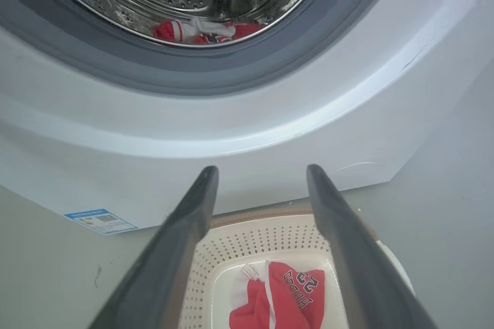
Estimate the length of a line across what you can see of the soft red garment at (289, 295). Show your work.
Physical size ≈ 12.6 cm
Edge pixels: (248, 295), (324, 295)
Size in the image = 324 - 248 = 76 px
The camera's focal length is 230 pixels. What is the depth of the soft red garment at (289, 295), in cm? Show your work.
Distance = focal length × physical size / size in the image = 230 × 12.6 / 76 = 38.1 cm
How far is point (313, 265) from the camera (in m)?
0.423
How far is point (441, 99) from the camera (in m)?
0.279
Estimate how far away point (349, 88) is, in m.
0.261
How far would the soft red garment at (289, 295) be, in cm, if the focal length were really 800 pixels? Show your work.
Distance = focal length × physical size / size in the image = 800 × 12.6 / 76 = 132.6 cm
